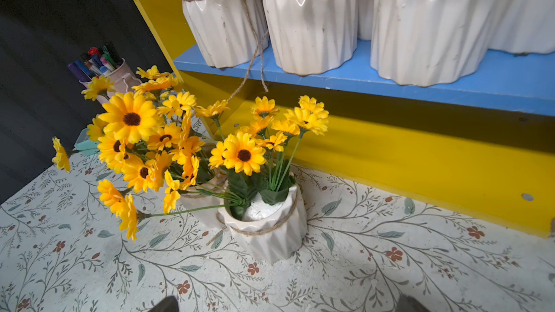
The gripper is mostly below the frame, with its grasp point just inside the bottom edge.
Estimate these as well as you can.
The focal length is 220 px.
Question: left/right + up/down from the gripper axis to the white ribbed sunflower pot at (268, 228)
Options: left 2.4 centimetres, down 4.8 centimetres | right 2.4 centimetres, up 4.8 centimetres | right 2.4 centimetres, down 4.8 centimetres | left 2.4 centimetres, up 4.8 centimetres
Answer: left 2.4 centimetres, down 4.8 centimetres

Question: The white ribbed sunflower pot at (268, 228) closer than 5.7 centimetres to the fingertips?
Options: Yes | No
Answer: No

